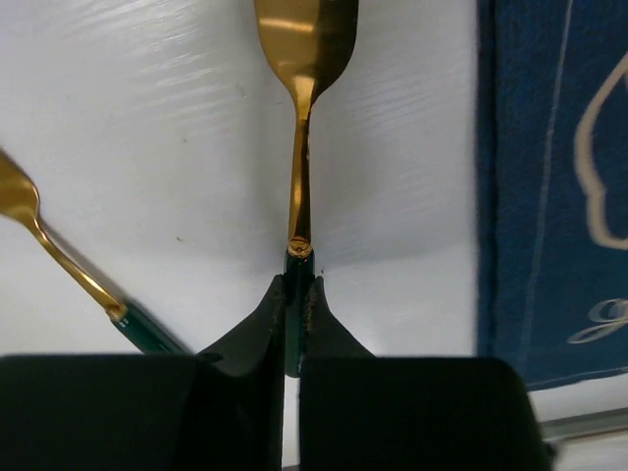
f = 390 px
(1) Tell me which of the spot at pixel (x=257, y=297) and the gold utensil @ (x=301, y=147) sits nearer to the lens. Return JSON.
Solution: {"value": "gold utensil @ (x=301, y=147)"}
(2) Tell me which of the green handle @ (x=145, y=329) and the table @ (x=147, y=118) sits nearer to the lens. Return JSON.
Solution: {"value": "table"}
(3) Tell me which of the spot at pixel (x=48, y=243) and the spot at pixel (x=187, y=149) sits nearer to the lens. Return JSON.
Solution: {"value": "spot at pixel (x=187, y=149)"}
